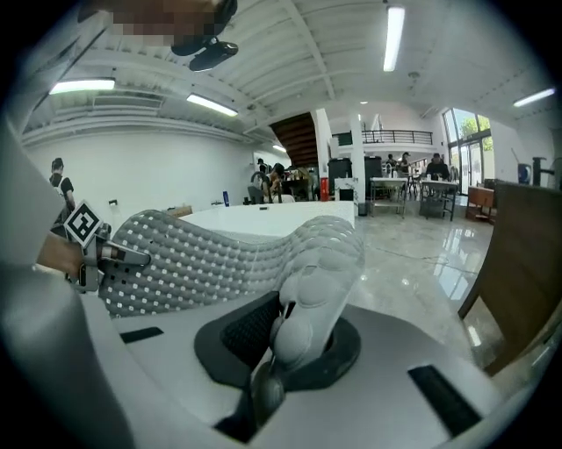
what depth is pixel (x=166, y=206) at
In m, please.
2.43

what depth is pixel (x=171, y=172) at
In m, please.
2.43

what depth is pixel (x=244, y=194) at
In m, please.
4.35

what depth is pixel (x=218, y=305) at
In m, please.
0.07

